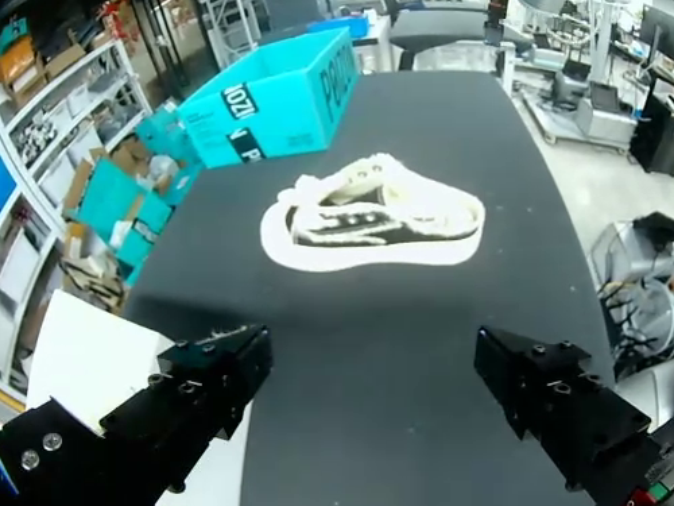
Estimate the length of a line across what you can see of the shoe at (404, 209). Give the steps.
True size ≈ 25.8 cm
Endpoints: (263, 217), (483, 205)
Size in pixels = √((483 - 263)² + (217 - 205)²) = 220 px
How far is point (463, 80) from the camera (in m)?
0.64
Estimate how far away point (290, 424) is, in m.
0.22
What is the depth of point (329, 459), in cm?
19.6
